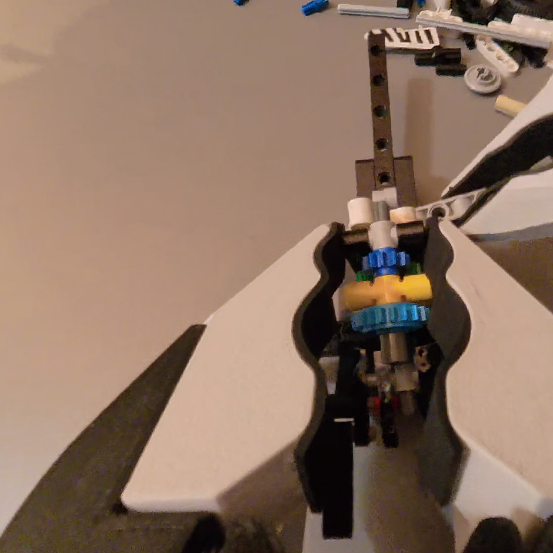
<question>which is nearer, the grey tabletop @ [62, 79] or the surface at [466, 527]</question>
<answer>The surface at [466, 527]</answer>
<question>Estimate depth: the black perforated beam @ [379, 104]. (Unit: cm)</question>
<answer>18.8 cm</answer>
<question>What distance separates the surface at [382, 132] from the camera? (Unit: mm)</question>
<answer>181 mm</answer>
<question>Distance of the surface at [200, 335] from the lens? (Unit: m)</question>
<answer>0.097 m</answer>
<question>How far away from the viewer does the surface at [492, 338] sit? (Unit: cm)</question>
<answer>8.4 cm</answer>
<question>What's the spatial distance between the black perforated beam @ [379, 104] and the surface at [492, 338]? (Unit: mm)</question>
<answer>133 mm</answer>
